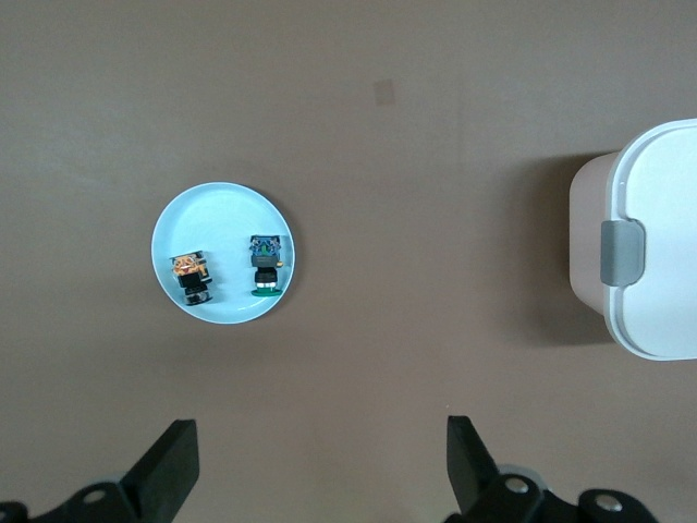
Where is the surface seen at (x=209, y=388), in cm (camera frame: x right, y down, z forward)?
(-20.1, 17.2, 59.2)

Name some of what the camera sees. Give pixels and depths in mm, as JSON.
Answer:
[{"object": "plate", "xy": [223, 208], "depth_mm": 547}, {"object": "orange switch", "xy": [193, 278], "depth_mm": 537}]

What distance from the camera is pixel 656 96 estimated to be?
515 millimetres

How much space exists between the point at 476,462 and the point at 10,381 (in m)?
0.713

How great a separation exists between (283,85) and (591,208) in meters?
0.382

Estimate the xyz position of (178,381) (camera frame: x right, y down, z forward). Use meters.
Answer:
(-0.245, 0.163, 0.591)

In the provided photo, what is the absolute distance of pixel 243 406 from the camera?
596mm

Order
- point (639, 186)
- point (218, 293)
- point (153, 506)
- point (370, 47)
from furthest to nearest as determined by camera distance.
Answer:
point (218, 293) > point (370, 47) > point (639, 186) > point (153, 506)

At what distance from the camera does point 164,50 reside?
51.2 cm

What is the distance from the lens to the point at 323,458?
609 mm

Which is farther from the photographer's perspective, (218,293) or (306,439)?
(306,439)

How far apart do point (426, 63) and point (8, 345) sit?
67.7 centimetres

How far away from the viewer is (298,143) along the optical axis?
0.530 metres

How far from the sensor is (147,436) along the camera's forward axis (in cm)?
60.6

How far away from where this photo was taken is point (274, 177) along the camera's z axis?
538mm

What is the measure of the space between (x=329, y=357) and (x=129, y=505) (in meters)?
0.485

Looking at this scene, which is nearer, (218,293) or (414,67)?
(414,67)

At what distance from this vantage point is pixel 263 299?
56.6cm
